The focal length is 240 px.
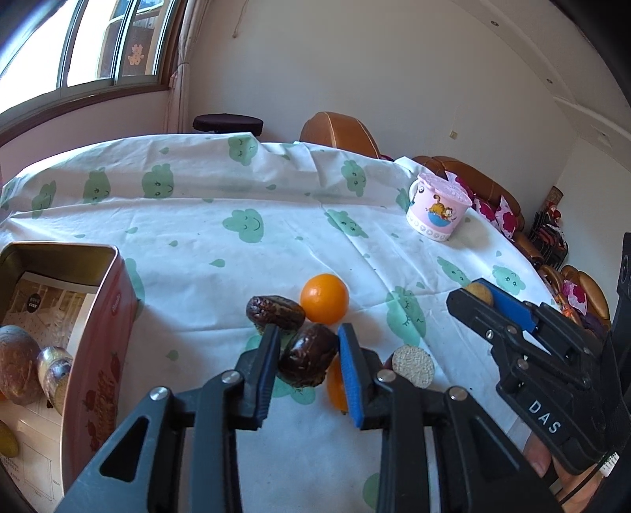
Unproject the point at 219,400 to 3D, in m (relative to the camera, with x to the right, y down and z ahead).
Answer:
(-0.029, 0.042, 0.065)

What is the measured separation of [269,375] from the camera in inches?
3.41

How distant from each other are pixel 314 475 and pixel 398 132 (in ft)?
8.97

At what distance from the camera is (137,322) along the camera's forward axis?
0.438 feet

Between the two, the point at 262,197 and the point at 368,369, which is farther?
the point at 262,197

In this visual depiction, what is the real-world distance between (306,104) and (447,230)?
87.00 inches

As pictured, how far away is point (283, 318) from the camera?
0.14 metres

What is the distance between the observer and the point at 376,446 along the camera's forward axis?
0.11 meters

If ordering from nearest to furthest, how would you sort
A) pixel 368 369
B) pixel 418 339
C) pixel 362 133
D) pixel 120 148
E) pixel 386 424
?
pixel 386 424, pixel 368 369, pixel 418 339, pixel 120 148, pixel 362 133

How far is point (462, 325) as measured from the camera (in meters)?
0.21

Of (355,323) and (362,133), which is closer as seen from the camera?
(355,323)

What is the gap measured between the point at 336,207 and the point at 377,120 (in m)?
2.33

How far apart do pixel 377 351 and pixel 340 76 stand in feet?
8.11

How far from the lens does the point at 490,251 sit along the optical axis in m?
0.33

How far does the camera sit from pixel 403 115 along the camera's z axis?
6.515ft

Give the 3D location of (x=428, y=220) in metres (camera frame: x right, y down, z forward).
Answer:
(0.189, -0.078, 0.340)

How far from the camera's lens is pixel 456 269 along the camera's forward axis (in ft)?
0.99
